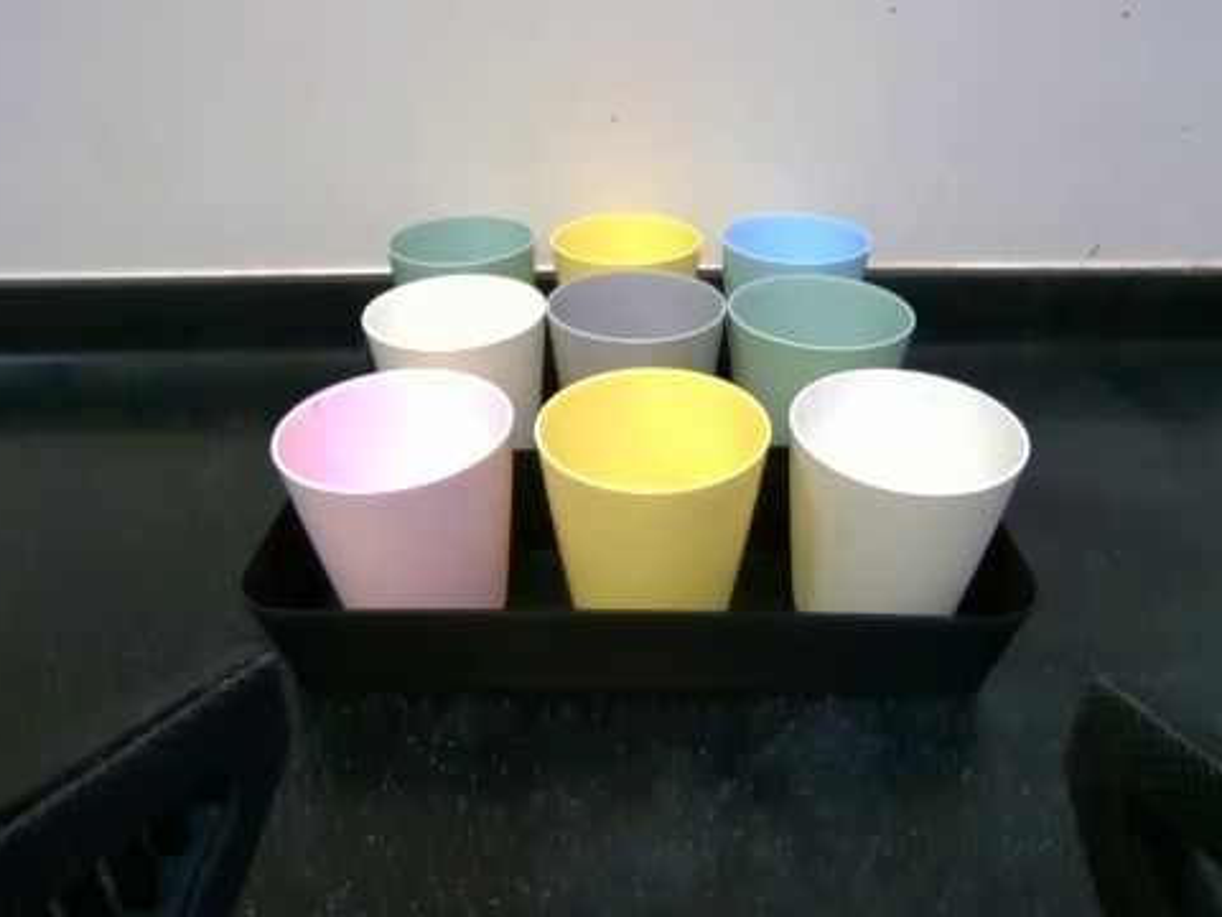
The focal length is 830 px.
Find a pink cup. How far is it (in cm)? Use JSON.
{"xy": [393, 441], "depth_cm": 29.0}
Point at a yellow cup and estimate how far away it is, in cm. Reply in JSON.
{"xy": [655, 434], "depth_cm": 30.4}
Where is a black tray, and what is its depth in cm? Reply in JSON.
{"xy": [530, 648], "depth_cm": 27.0}
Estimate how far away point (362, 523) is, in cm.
24.1
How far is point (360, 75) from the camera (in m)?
0.425
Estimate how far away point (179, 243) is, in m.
0.469
